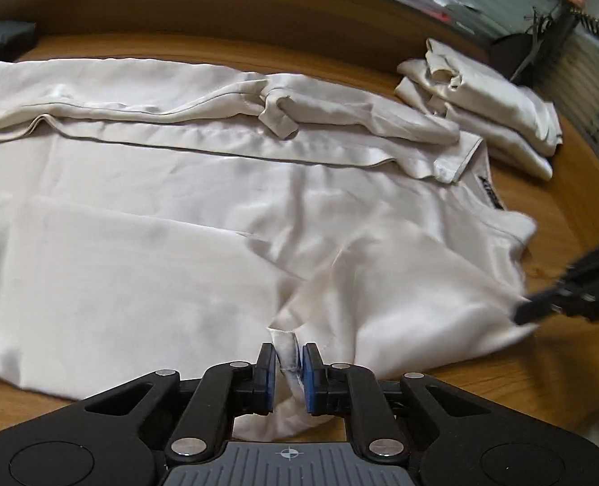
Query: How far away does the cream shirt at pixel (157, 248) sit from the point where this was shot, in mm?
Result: 205 mm
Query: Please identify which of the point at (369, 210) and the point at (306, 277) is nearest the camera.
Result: the point at (306, 277)
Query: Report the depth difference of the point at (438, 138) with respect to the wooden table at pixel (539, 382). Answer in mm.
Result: 133 mm
